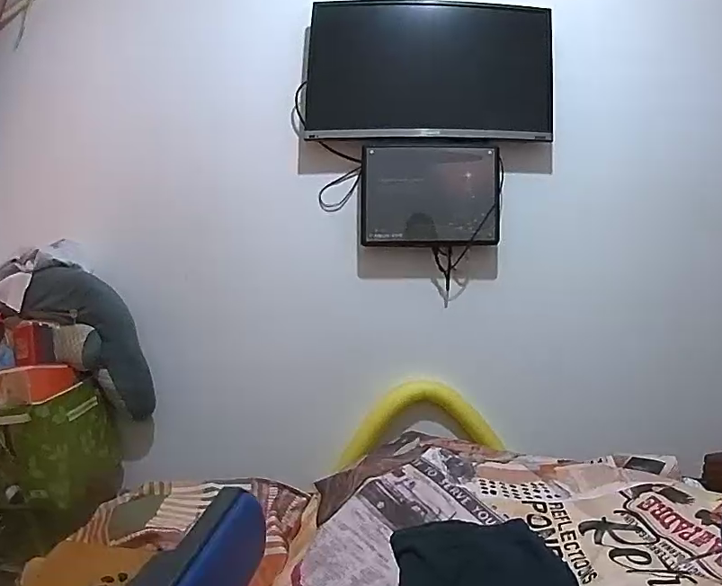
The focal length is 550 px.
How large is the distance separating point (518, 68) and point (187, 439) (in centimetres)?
146.4

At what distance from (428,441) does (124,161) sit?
4.107 ft

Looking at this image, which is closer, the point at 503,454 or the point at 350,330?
the point at 503,454

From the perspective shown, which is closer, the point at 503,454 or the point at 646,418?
the point at 503,454

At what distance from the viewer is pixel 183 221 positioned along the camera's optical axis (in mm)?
1568

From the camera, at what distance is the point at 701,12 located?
1.390 m

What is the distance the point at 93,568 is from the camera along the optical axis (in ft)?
2.318

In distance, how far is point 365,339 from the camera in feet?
5.189

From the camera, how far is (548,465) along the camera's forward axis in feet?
2.743

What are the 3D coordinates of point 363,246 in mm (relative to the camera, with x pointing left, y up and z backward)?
(-6, 130, -1555)

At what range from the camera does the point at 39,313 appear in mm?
1391

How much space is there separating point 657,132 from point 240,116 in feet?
4.086

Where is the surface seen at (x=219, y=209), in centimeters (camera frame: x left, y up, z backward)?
(41.6, 24.1, -156.0)

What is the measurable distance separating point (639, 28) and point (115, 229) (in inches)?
67.66

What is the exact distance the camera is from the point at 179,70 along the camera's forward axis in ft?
4.987

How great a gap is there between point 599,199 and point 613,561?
1168mm

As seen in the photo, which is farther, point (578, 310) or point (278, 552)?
point (578, 310)

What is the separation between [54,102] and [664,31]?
6.473 ft

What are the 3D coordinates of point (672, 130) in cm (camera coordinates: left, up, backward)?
(-93.1, 52.6, -145.2)

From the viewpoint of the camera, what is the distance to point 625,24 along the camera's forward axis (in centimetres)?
142.2

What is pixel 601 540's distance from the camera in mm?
642
